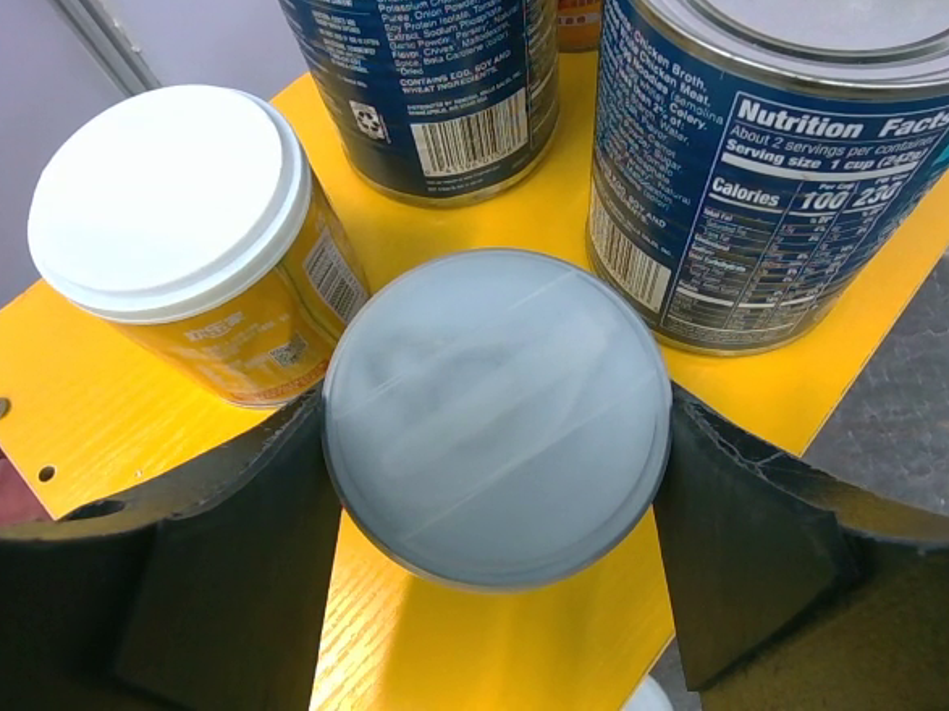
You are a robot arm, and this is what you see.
(1) The wide can at (794, 81) would end up on which side, left or right, if the picture were turned through 180°? Format: JSON
Solution: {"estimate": "left"}
(2) Would pushing the pale lid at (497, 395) to the left, as seen from the camera, move it toward the wide can at (794, 81)? Format: JSON
Solution: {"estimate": "no"}
(3) From the camera's view, would pushing the short yellow-labelled can at (185, 222) on its left side make it slide toward the pale lid? Format: JSON
Solution: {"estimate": "yes"}
(4) Turn the picture a full 360 degrees. Is the blue can at (425, 33) now to the right or left of the short yellow-labelled can at (185, 222)? Format: JSON
Solution: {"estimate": "right"}
